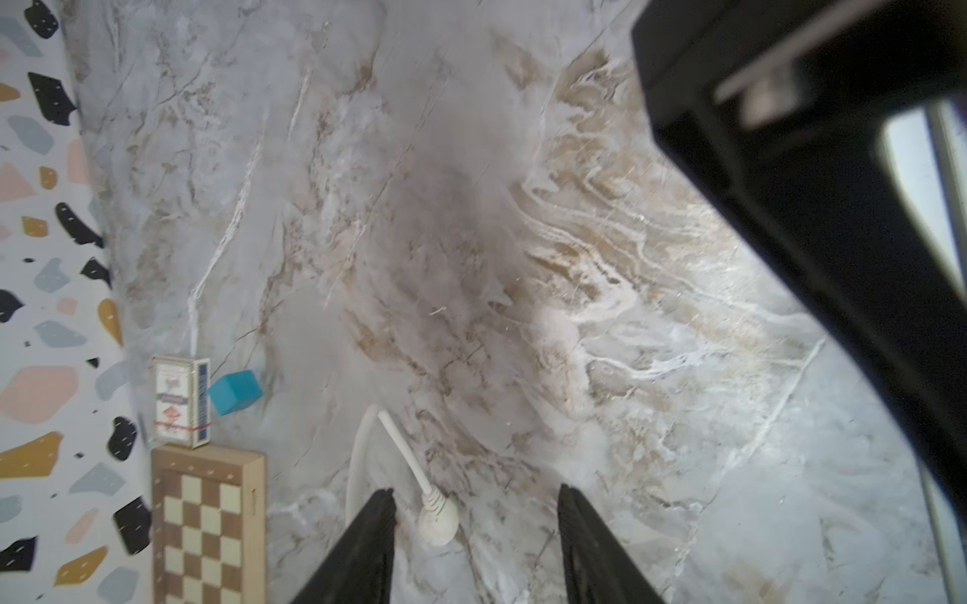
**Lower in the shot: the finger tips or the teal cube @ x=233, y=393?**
the finger tips

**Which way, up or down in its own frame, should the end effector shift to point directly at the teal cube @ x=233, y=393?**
down

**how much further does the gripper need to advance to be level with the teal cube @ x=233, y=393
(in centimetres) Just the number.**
20.0

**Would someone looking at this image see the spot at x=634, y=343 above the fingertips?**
yes

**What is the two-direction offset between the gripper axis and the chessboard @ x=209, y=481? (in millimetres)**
left by 268, down by 205

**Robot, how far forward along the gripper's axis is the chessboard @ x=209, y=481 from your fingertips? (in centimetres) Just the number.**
17.0

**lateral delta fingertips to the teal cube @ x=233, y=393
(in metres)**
left by 0.237

